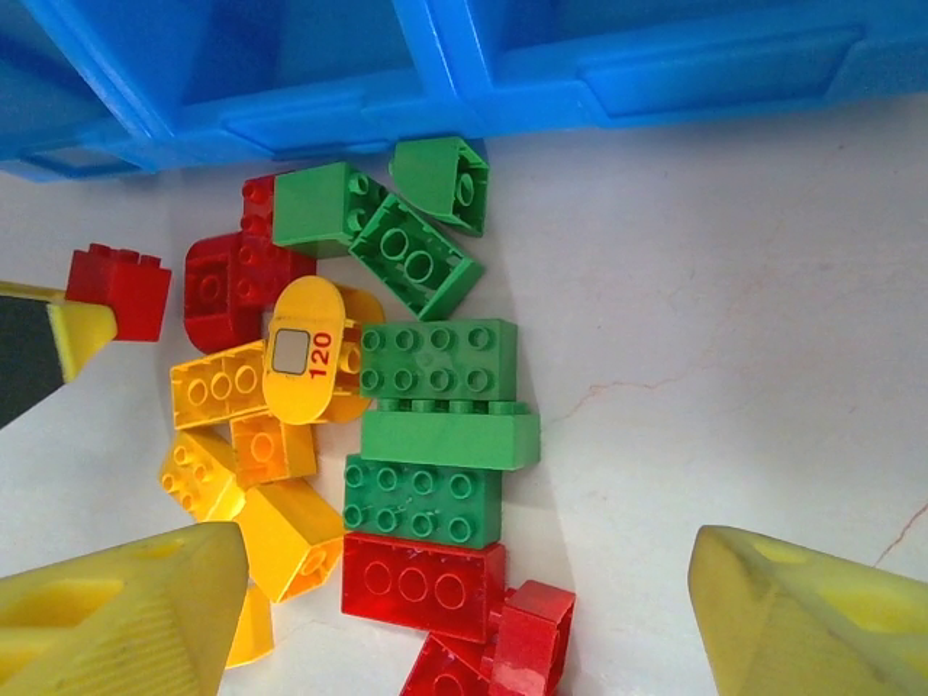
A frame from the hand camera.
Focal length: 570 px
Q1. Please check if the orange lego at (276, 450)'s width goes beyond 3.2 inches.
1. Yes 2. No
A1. 2.

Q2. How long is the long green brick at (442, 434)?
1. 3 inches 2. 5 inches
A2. 1.

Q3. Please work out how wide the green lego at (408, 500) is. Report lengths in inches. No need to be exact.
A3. 1 inch

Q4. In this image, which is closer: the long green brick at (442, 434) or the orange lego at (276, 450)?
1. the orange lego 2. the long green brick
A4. 2.

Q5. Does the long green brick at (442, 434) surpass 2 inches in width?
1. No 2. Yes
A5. 1.

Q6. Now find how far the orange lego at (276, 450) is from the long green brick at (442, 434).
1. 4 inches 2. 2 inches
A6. 1.

